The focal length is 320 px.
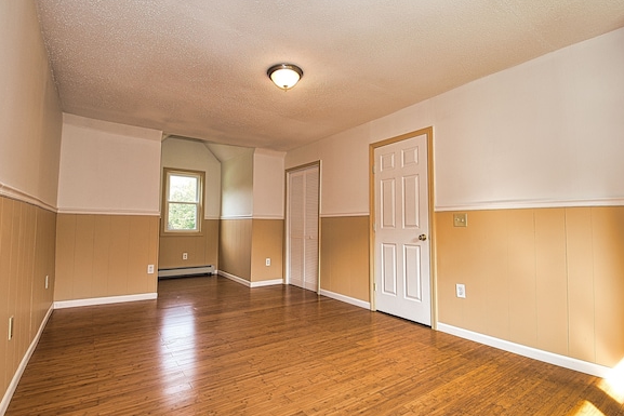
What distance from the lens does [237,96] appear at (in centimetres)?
321

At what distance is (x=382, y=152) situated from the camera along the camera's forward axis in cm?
378

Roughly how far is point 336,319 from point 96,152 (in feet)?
11.8

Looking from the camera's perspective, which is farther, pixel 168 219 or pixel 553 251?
pixel 168 219

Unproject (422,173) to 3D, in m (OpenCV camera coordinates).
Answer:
(1.14, -0.36, 3.31)

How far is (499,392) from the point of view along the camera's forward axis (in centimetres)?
197

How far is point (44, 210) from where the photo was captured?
9.11ft

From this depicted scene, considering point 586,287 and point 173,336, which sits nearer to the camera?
point 586,287

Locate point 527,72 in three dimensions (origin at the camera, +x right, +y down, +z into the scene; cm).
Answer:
(171, -108, 254)

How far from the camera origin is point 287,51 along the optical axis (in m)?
2.37

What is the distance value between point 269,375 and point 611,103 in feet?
9.58

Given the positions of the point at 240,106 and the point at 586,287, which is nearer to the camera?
the point at 586,287

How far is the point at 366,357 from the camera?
2.48 meters

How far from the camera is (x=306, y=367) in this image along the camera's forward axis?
7.49 feet

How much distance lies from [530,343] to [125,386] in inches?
113

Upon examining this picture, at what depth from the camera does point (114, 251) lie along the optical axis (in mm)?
4089

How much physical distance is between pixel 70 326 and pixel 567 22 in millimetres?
4754

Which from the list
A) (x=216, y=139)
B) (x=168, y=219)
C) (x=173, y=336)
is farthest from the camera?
(x=168, y=219)

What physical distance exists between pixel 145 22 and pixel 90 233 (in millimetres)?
2966

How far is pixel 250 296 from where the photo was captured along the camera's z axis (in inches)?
177

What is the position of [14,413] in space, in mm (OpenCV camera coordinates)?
(-1569, 1081, 1676)

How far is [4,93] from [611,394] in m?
3.66

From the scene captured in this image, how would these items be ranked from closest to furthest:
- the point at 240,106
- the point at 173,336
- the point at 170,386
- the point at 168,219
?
the point at 170,386
the point at 173,336
the point at 240,106
the point at 168,219
